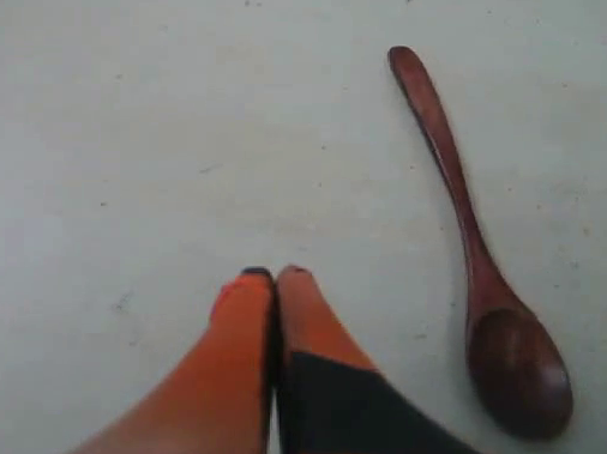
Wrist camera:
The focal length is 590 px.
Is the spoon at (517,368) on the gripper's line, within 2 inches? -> No
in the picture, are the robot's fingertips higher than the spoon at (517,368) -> Yes
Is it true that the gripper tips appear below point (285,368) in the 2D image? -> No
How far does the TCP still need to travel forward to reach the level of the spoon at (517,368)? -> 9.2 centimeters
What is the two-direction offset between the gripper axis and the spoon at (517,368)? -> Right 9.6 centimeters, down 9.2 centimeters
